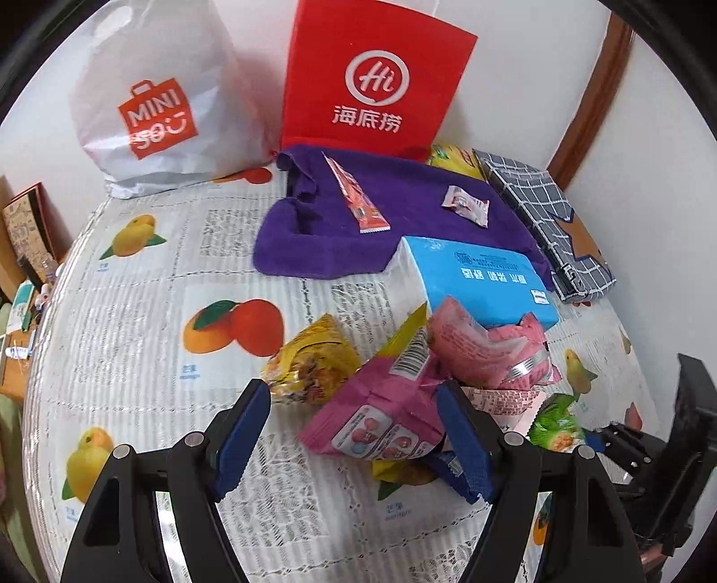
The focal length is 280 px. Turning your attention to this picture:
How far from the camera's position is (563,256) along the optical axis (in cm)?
31.4

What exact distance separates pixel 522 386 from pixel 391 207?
26.1 cm

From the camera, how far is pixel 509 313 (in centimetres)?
19.5

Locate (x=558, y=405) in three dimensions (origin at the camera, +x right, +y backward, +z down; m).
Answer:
(0.153, -0.155, 0.070)

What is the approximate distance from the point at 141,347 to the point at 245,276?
0.111m

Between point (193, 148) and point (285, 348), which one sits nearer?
point (285, 348)

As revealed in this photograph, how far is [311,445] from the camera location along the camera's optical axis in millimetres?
125

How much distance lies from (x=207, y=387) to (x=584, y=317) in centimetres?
48.9

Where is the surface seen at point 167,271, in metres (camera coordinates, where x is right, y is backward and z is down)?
(-0.174, -0.213, -0.038)

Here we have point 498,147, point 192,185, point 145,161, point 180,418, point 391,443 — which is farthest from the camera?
point 498,147

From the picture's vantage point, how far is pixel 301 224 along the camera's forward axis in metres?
0.259

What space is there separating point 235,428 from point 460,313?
13.6cm

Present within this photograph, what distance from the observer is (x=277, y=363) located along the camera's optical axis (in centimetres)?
14.9

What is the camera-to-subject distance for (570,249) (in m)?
0.394

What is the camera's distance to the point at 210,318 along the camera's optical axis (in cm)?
19.9

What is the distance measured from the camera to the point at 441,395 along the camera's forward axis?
0.107 metres

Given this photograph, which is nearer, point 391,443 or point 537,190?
point 391,443

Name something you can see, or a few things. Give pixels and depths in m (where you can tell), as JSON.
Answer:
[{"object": "yellow packet", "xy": [308, 368], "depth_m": 0.144}, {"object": "grey checked pouch", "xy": [537, 210]}, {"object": "magenta packet", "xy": [381, 417], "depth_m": 0.130}, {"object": "white shopping bag", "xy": [157, 98]}, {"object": "red bag", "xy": [377, 80], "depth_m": 0.262}, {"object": "purple towel", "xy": [339, 241], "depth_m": 0.225}]
